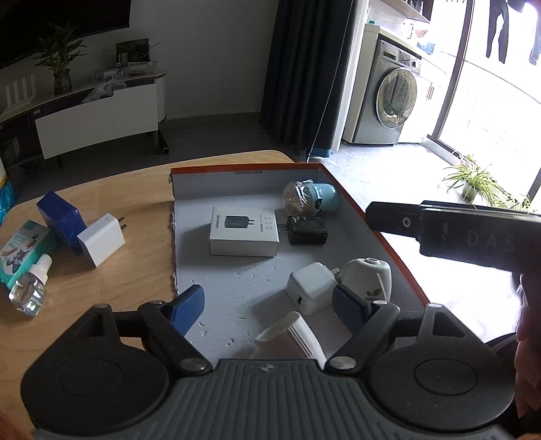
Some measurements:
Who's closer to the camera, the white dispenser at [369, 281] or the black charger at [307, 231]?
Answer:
The white dispenser
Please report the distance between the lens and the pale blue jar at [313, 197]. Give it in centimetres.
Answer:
32.0 cm
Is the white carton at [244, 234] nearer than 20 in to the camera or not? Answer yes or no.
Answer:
Yes
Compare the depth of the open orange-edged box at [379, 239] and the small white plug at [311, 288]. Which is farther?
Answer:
The open orange-edged box
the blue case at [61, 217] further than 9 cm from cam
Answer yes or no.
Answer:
Yes
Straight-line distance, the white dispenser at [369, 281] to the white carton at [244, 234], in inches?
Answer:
5.5 in
